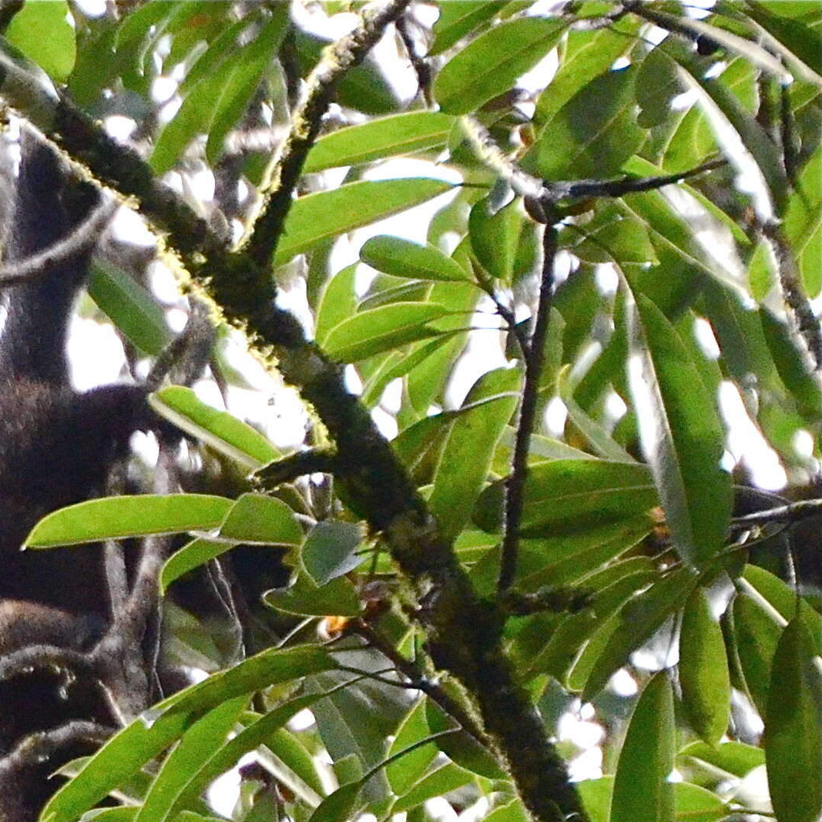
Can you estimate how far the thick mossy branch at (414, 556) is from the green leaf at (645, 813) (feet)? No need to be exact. 1
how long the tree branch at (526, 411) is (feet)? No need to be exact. 1
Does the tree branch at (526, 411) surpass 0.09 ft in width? no
